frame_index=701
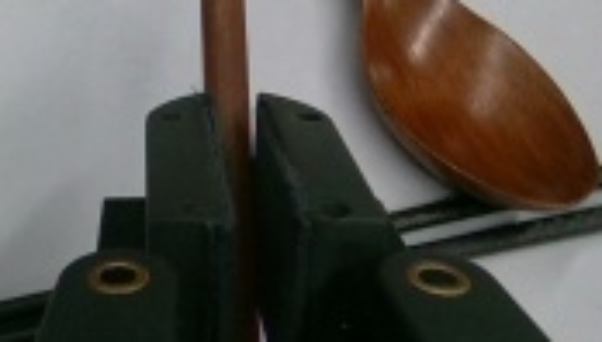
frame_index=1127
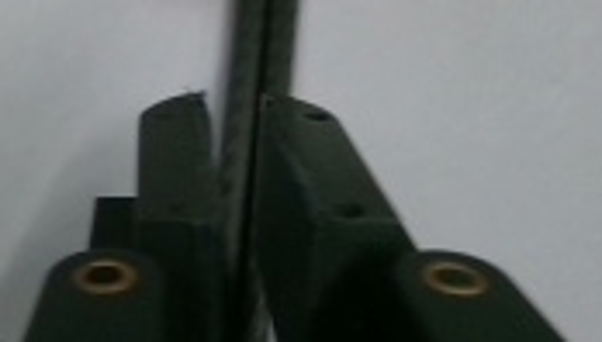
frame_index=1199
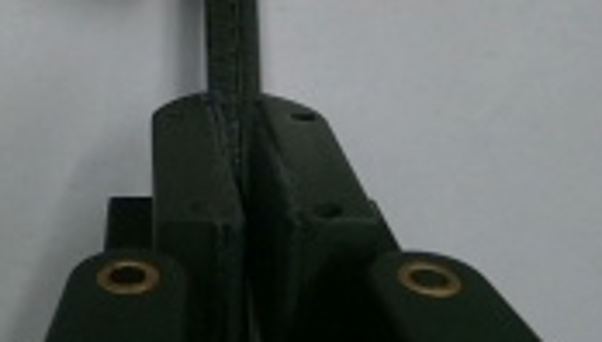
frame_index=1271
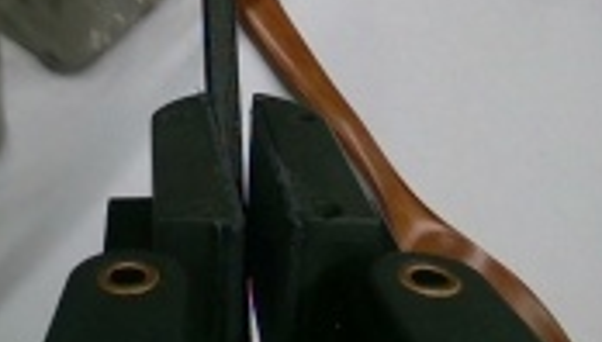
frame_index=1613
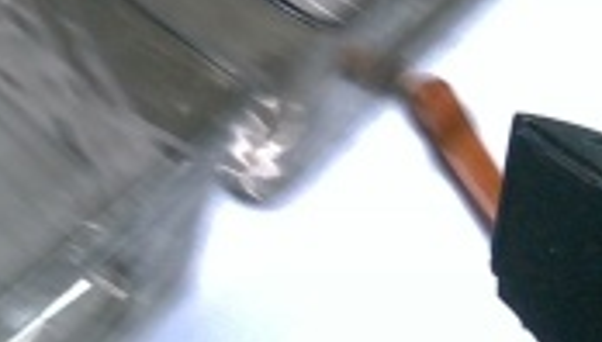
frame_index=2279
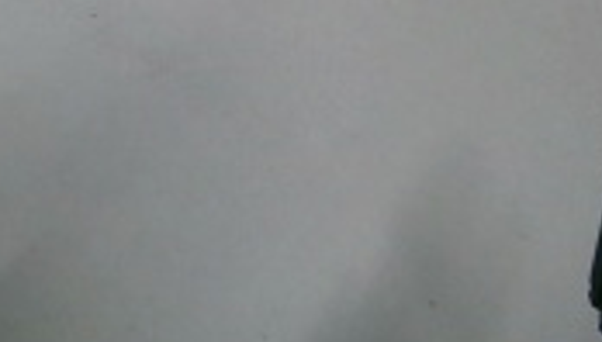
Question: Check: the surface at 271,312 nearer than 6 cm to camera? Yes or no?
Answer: No.

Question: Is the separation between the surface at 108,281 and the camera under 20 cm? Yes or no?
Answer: Yes.

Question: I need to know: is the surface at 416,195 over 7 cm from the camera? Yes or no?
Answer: Yes.

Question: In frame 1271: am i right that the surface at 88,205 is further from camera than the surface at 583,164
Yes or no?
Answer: No.

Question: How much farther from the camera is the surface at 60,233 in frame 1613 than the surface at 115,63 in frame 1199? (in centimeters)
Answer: 6.4 cm.

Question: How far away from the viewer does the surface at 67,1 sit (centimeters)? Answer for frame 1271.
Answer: Roughly 19.6 cm.

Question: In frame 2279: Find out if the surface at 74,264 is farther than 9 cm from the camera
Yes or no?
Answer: Yes.

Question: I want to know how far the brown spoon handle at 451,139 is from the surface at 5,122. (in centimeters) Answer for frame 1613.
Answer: Roughly 13.7 cm.

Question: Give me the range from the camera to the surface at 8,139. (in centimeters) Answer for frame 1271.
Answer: Roughly 21.0 cm.

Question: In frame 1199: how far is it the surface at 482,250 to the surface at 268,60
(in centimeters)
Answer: Roughly 4.9 cm.

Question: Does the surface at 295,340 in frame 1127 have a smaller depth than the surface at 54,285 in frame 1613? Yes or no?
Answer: Yes.

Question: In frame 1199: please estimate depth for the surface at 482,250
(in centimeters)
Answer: Roughly 13.7 cm.

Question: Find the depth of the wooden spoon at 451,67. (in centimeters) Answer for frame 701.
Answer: Roughly 18.5 cm.

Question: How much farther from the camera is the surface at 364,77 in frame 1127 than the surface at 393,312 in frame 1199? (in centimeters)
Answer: 7.7 cm.

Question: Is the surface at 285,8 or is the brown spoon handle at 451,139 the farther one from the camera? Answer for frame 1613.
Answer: The brown spoon handle at 451,139.

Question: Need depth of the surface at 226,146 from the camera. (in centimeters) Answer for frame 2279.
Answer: Roughly 13.9 cm.

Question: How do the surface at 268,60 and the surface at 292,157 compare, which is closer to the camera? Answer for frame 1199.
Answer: The surface at 292,157.

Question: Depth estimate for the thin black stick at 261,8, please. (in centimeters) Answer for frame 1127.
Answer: Roughly 14.1 cm.

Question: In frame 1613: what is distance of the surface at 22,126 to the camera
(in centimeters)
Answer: Roughly 21.3 cm.

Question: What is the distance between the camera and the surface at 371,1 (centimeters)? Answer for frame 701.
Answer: Roughly 18.6 cm.

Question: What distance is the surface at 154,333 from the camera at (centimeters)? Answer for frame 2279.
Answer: Roughly 11.8 cm.

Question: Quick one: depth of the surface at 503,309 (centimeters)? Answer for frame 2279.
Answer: Roughly 13.8 cm.

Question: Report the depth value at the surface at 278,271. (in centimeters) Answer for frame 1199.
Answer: Roughly 8.2 cm.

